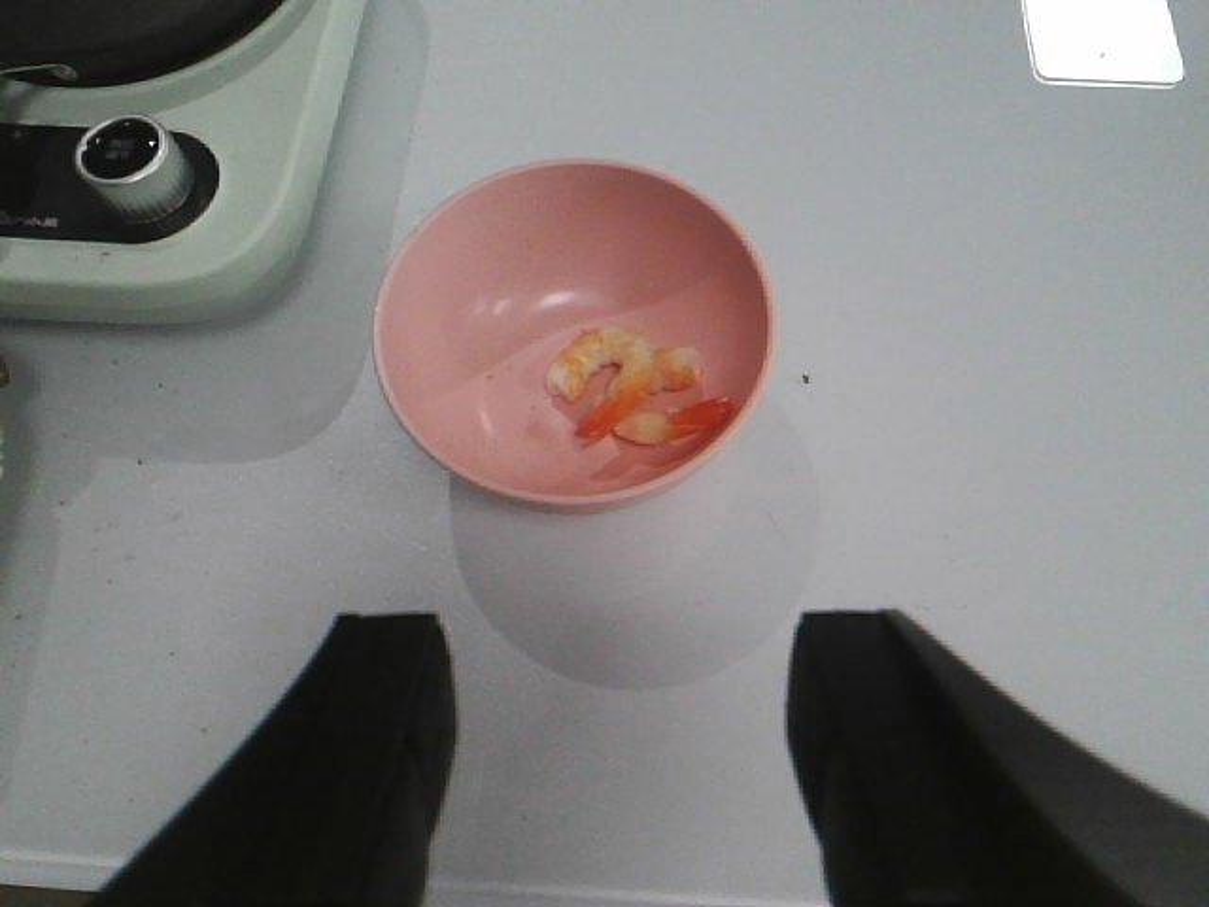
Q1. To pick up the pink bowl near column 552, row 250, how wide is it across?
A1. About 132 mm.

